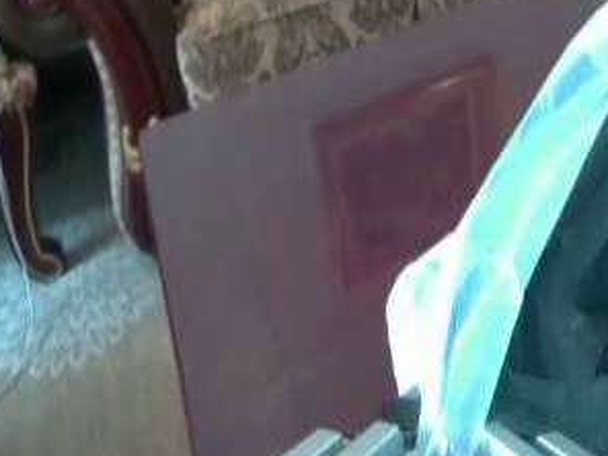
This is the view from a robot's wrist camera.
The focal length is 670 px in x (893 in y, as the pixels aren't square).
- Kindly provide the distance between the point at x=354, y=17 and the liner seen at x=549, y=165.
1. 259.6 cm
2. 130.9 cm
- 2
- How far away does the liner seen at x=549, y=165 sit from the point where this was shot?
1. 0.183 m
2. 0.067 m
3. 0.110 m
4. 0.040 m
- 1
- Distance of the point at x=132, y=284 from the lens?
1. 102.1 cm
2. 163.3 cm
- 2
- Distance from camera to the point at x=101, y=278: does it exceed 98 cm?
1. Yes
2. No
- 1
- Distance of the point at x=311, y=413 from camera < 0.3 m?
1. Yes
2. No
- 2
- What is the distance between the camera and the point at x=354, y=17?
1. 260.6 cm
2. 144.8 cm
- 2
